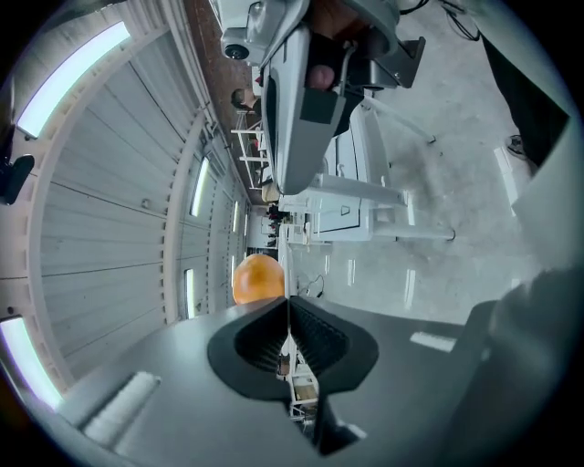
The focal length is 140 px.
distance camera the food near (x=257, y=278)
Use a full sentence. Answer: In this image, the depth of the food near (x=257, y=278) is roughly 14.2cm.
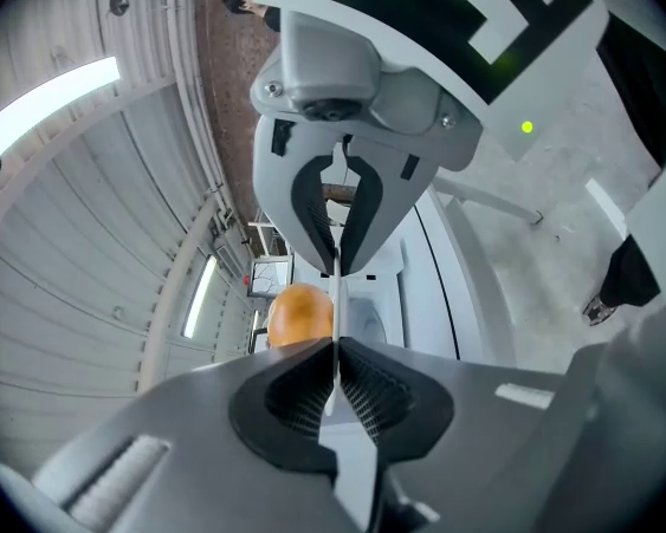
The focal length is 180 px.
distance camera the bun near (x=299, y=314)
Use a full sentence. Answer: In this image, the depth of the bun near (x=299, y=314) is roughly 14.5cm.
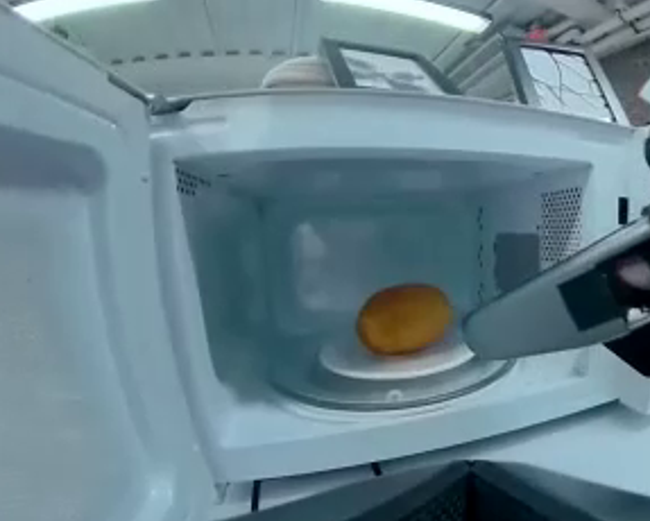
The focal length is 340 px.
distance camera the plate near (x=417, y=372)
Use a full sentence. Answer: In this image, the depth of the plate near (x=417, y=372) is roughly 27.3cm.
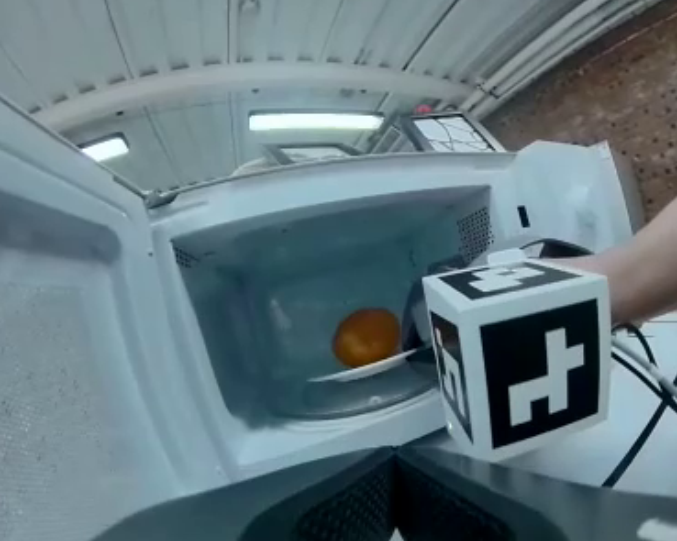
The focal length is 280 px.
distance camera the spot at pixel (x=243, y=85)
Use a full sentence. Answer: In this image, the depth of the spot at pixel (x=243, y=85) is roughly 203.4cm.
